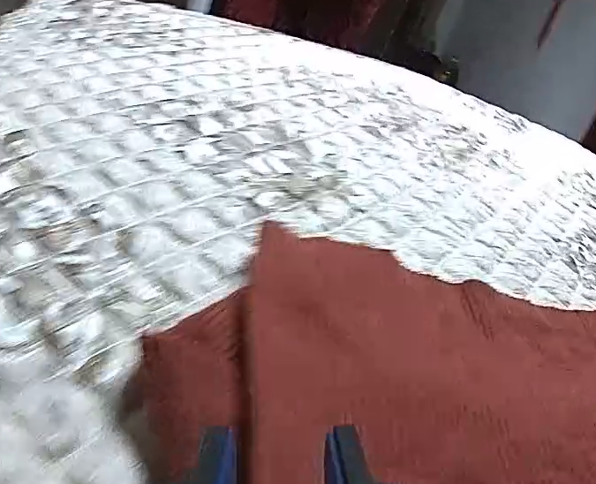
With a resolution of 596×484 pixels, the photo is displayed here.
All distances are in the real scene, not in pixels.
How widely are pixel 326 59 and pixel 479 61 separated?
110.72 inches

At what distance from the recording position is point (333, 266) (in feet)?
0.845

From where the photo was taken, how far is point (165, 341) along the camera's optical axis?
191 mm

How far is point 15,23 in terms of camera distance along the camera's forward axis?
0.454 m

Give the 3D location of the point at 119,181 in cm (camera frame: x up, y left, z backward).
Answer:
(3.5, 9.9, -29.3)

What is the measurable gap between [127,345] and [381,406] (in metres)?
0.102

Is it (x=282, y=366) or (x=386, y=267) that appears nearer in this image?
(x=282, y=366)

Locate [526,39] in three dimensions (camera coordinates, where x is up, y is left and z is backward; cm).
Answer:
(112.1, -123.8, -263.5)

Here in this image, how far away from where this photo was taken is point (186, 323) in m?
0.203

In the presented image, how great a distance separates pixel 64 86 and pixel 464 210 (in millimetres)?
316

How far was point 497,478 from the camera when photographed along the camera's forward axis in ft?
0.590

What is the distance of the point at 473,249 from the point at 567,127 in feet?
7.993

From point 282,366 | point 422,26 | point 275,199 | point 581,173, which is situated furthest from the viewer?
point 422,26

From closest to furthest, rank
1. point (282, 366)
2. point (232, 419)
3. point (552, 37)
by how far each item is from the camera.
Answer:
point (232, 419) → point (282, 366) → point (552, 37)

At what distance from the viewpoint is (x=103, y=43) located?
1.510 feet

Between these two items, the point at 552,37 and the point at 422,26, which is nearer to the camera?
the point at 552,37

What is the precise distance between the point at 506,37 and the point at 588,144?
85.5cm

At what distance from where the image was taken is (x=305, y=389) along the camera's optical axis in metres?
0.187

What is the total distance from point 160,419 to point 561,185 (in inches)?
20.57

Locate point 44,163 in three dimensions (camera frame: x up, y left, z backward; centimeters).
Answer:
(4.7, 14.4, -28.6)

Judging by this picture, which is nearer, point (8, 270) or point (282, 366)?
point (282, 366)

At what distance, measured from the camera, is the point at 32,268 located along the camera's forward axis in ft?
0.723

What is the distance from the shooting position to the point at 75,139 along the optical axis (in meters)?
0.315
